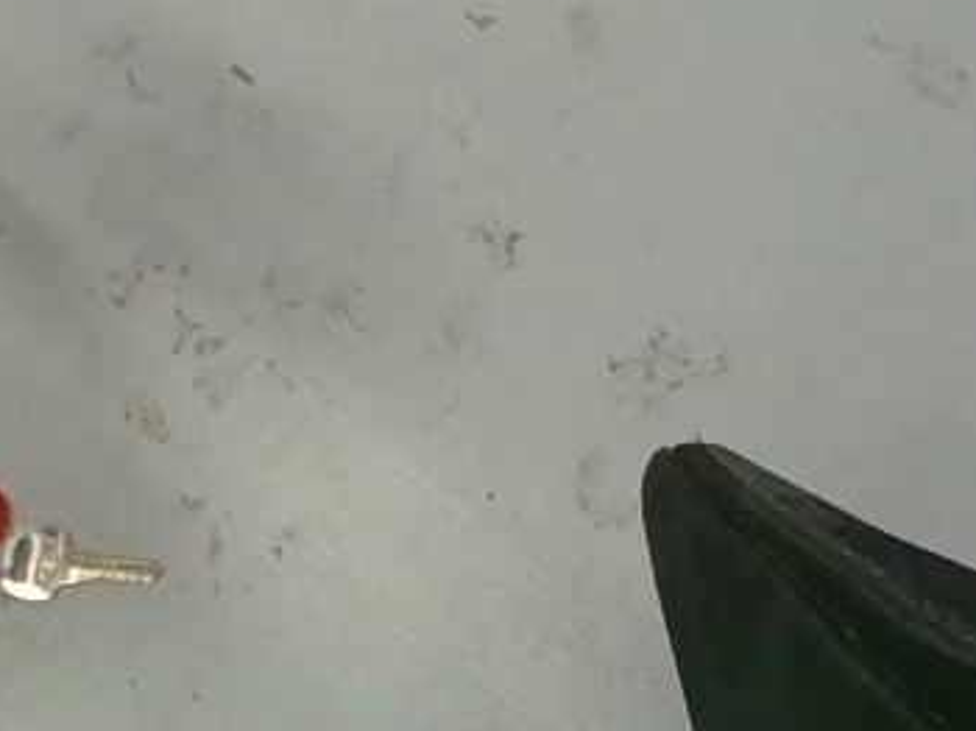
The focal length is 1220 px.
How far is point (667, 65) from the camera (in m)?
0.435
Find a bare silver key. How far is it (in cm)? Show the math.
Position in the image: (51, 562)
Edges: (4, 563), (157, 563)
Size in the image = 157 - 4 = 153 px
Actual size ~ 5.2 cm
Distance = focal length * actual size / size in the image = 1220 * 5.2 / 153 = 41.5 cm
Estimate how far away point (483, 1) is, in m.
0.460
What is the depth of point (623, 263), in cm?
40.6
